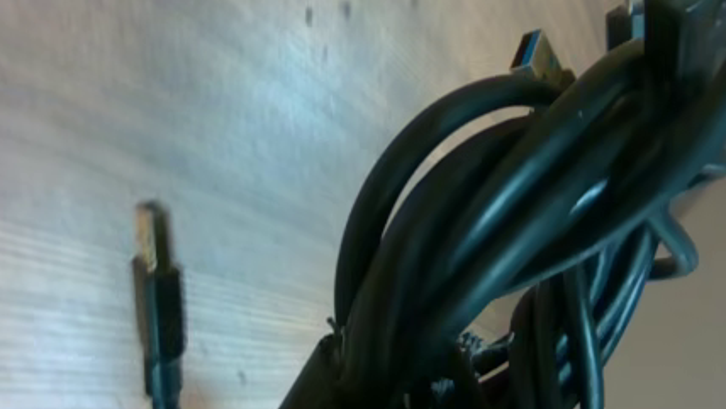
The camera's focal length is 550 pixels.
<question>I'd like the distance from the camera to pixel x=324, y=379.</question>
<answer>approximately 7.8 cm</answer>
<question>Which is more close to camera, pixel x=43, y=51 or pixel x=223, y=401?</question>
<answer>pixel x=43, y=51</answer>
<question>How far off is pixel x=324, y=268 from whoever took this picture?</question>
<answer>approximately 37.3 cm</answer>
